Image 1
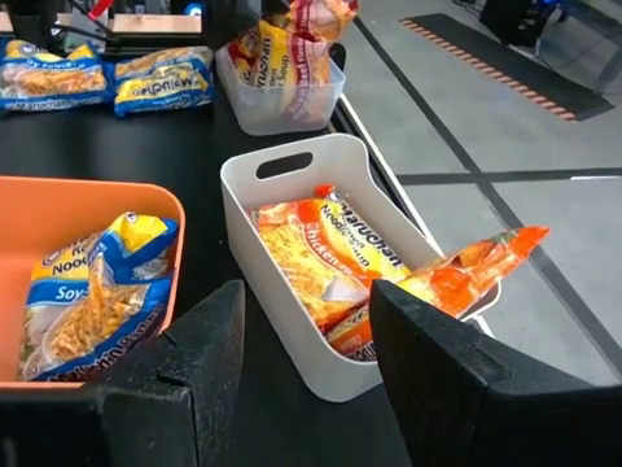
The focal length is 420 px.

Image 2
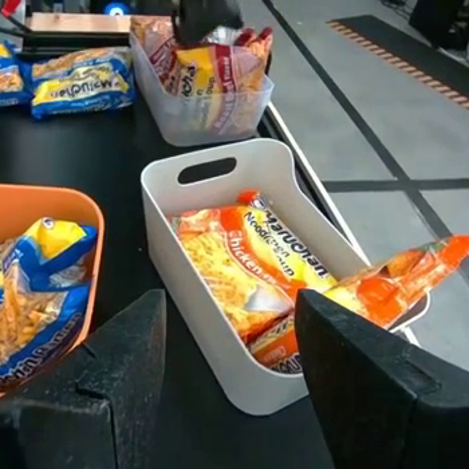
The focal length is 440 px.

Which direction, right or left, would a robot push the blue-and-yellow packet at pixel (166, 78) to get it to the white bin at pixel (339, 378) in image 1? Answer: right
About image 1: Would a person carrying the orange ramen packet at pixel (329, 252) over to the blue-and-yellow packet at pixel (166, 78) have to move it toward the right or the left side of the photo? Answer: left
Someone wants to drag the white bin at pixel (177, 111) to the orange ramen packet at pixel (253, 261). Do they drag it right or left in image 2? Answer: right
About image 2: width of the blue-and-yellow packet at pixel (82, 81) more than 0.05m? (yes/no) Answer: Yes
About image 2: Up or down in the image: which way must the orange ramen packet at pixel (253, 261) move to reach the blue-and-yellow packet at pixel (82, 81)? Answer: up
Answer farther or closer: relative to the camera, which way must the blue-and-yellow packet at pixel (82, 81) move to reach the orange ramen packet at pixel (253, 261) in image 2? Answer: closer
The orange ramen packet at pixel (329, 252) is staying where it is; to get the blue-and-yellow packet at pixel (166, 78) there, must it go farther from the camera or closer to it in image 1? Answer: closer
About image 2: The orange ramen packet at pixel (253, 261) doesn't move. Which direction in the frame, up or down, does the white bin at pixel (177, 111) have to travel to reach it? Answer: down
